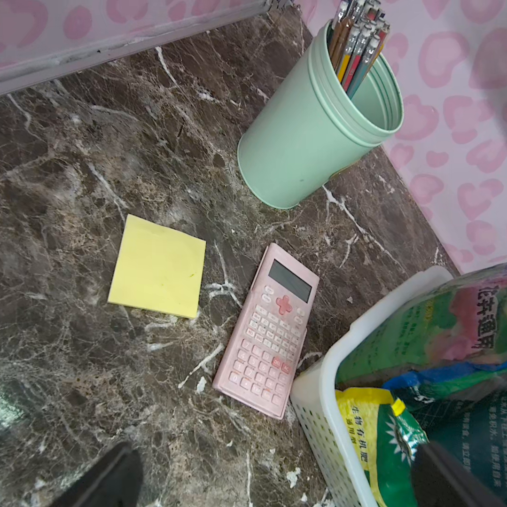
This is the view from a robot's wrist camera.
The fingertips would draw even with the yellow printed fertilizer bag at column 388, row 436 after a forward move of 10 cm.
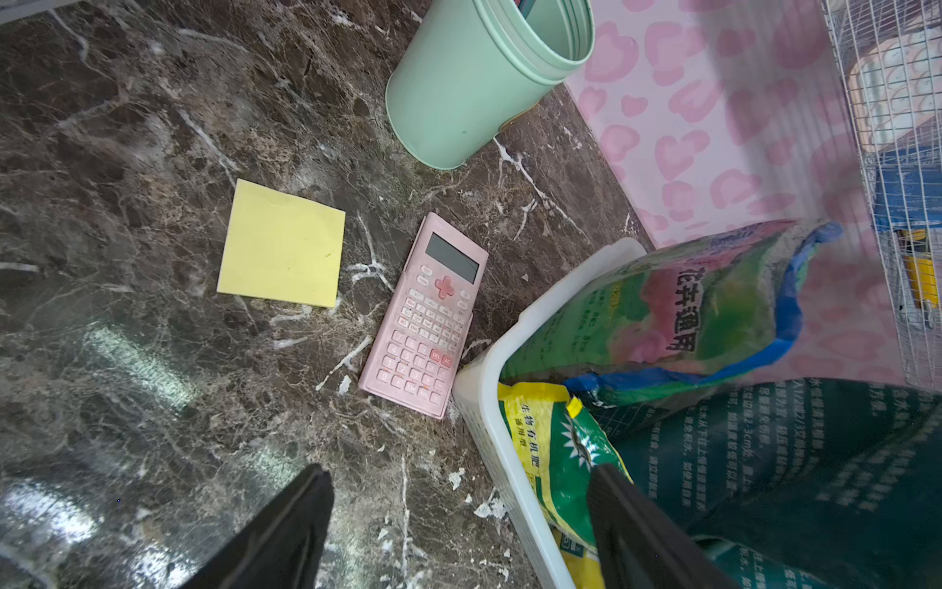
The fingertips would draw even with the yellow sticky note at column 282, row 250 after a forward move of 17 cm.
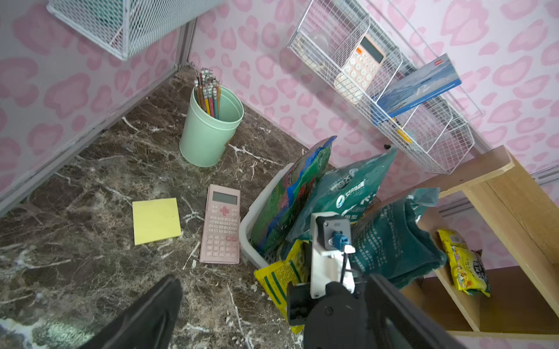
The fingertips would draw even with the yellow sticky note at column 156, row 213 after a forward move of 24 cm.
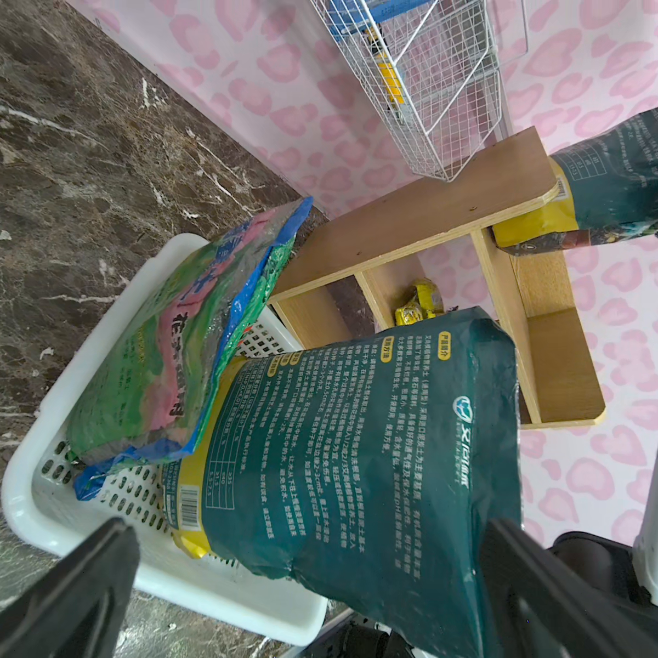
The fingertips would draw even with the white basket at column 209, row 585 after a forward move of 12 cm.
